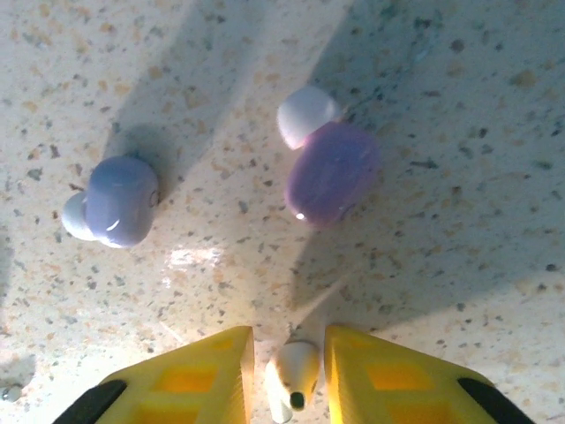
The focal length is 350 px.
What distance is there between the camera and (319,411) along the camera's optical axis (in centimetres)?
10.6

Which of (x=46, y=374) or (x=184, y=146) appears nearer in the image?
(x=184, y=146)

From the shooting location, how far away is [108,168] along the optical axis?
2.93 inches

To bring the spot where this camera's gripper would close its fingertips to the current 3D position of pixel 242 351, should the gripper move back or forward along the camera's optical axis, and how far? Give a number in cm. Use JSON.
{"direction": "back", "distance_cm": 1.8}

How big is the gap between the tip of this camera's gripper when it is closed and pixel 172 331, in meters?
0.04

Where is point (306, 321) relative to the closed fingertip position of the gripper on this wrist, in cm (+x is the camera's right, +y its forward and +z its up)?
(0.5, 0.1, 0.6)

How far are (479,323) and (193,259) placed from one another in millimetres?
75

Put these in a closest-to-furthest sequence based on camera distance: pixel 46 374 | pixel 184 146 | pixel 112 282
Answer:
pixel 184 146 → pixel 112 282 → pixel 46 374

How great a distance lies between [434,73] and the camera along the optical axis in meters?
0.07

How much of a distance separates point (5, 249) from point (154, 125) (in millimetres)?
66

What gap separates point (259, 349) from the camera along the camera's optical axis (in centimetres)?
10.0

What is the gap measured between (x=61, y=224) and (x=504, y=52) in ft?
0.37

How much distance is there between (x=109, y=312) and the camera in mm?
105

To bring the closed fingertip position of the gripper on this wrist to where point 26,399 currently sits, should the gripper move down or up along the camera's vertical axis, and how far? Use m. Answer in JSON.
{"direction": "down", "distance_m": 0.036}

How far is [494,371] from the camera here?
0.09 m

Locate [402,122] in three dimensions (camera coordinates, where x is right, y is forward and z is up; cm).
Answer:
(2.4, 7.0, 1.9)

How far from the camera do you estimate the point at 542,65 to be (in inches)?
2.46

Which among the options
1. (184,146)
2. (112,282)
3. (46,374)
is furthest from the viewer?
(46,374)

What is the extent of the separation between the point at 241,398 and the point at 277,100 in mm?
63

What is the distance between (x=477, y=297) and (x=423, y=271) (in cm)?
1.5

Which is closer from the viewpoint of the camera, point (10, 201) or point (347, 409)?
point (347, 409)

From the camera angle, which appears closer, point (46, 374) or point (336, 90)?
point (336, 90)

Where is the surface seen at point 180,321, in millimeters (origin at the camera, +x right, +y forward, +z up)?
(-31, 102, -31)

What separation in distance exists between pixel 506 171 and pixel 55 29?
0.332 ft

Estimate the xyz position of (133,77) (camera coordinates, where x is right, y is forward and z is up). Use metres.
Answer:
(-0.033, 0.076, 0.031)

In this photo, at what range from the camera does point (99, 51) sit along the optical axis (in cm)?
7.5

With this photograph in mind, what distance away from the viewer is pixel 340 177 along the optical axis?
6.3 centimetres
